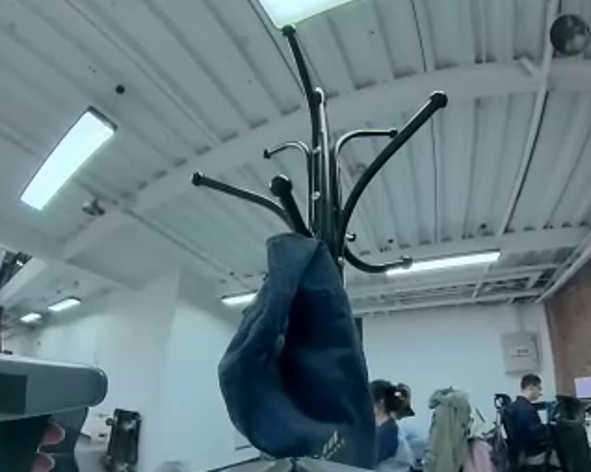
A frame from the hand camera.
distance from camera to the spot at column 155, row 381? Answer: 302.8 cm
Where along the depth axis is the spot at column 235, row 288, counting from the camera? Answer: 421.6 cm
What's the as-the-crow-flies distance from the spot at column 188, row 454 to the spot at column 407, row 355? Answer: 352.6 cm
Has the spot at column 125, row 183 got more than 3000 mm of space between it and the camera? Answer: nope
